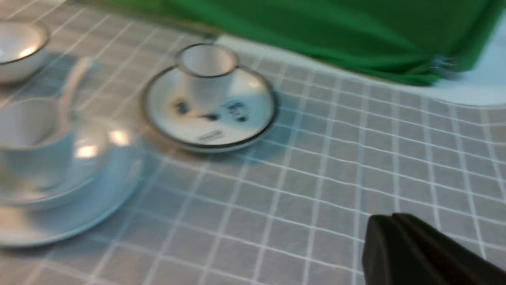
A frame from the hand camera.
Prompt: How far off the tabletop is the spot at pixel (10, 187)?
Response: Its height is 2.7cm.

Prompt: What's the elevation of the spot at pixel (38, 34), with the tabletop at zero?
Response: It's 4.9cm up.

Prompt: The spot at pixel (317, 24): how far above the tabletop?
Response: It's 5.5cm up.

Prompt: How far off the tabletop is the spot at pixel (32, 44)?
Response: Its height is 4.2cm.

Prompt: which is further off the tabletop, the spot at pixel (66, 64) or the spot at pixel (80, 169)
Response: It's the spot at pixel (80, 169).

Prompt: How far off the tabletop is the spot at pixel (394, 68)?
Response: It's 1.5cm up.

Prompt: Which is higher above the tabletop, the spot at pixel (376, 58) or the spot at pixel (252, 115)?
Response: The spot at pixel (376, 58) is higher.

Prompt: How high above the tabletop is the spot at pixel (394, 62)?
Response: Its height is 2.5cm.

